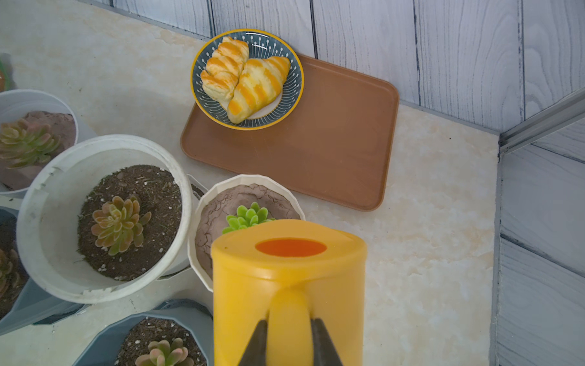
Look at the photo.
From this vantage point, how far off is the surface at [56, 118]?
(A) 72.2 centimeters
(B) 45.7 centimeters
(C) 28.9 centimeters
C

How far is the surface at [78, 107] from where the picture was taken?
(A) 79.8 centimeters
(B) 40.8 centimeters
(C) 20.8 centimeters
B

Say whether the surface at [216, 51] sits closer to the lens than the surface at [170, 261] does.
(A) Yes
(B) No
B

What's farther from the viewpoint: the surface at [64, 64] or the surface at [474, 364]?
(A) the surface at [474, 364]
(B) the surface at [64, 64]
B

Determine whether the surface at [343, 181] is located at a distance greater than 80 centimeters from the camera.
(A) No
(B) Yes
A

